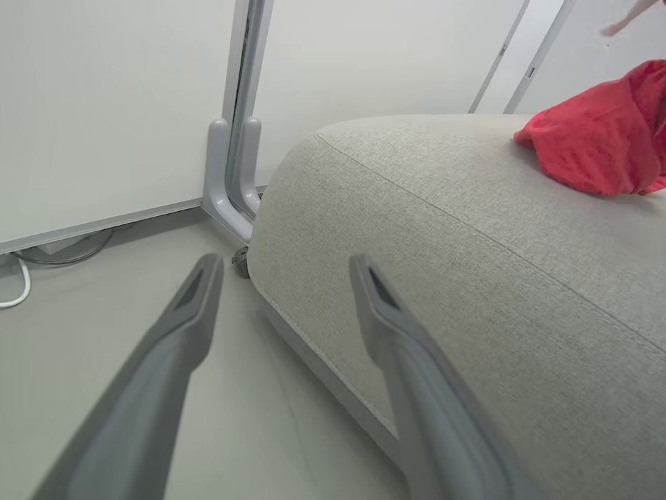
Farther one, the spot at pixel (94, 82) or the spot at pixel (619, 128)?

The spot at pixel (94, 82), by depth.

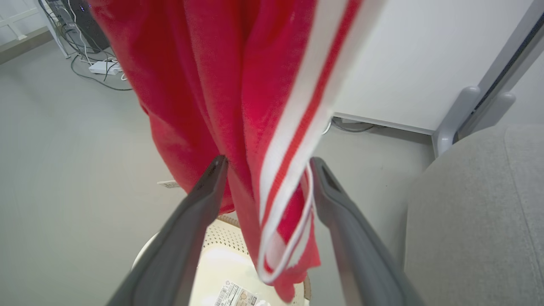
Farther one, the spot at pixel (437, 166) or the spot at pixel (394, 85)?

The spot at pixel (394, 85), by depth.

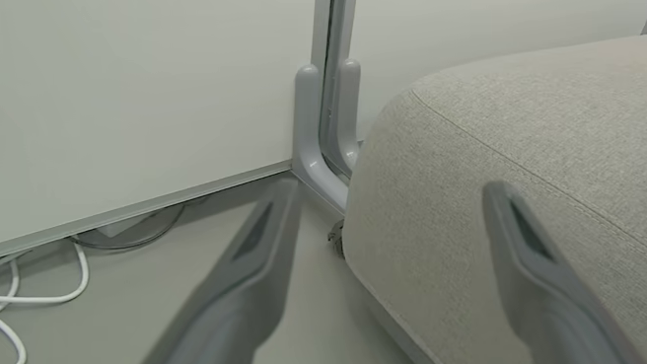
Farther one, the spot at pixel (350, 163) or the spot at pixel (306, 317)?

The spot at pixel (350, 163), by depth.

